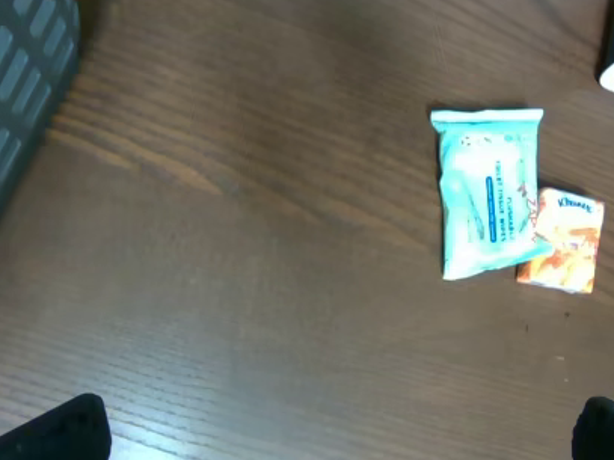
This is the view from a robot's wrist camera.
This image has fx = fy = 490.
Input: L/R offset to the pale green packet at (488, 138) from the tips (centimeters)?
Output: right 11.2
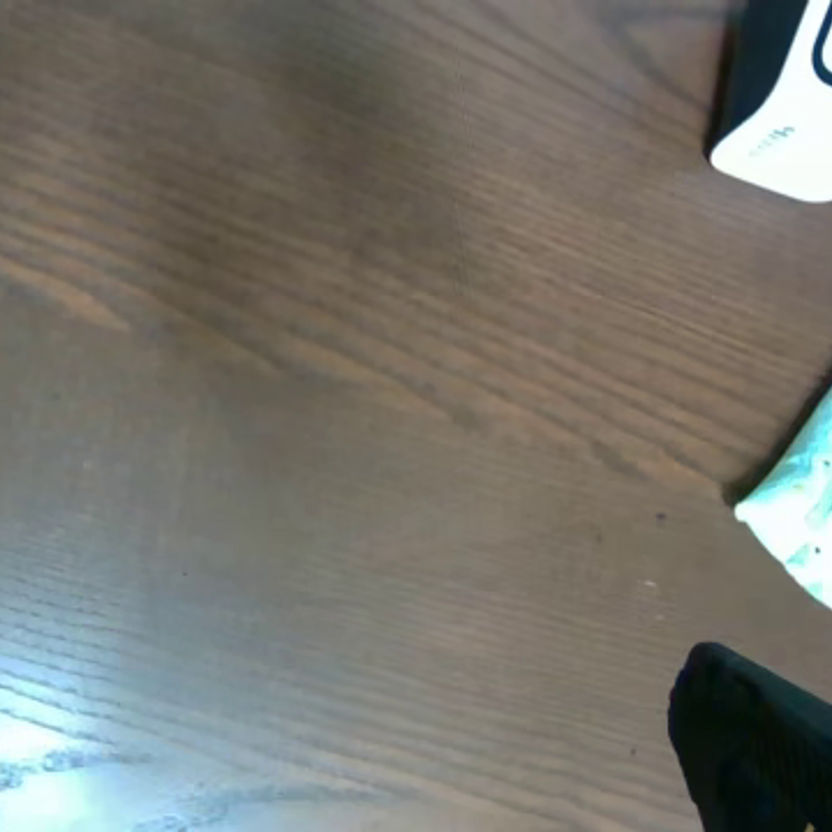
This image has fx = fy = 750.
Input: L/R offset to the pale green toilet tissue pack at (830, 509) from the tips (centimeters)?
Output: right 29.9
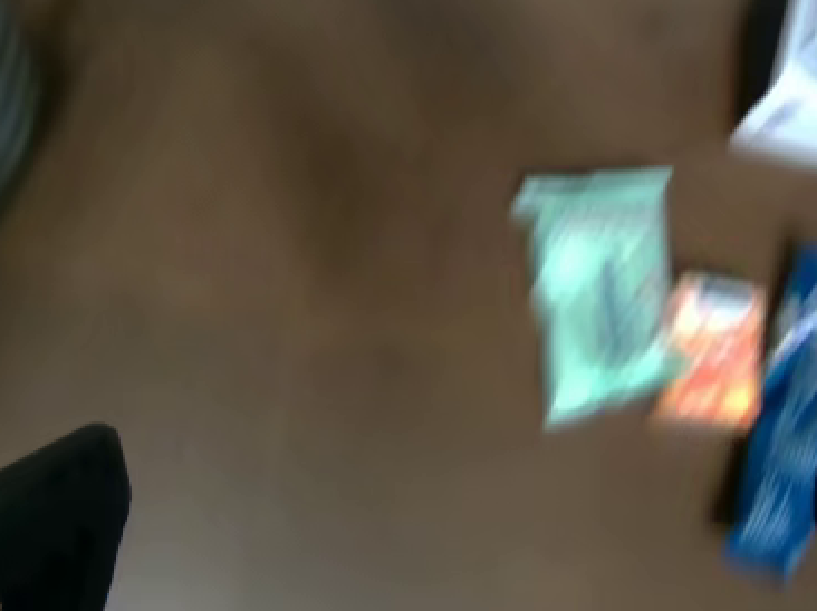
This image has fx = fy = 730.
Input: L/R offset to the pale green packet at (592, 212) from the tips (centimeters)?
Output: right 7.4
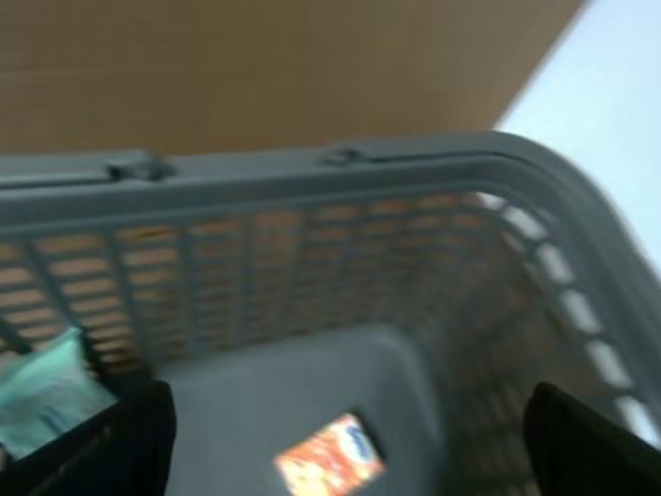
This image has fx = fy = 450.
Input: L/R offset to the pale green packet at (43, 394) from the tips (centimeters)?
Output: left 19.7
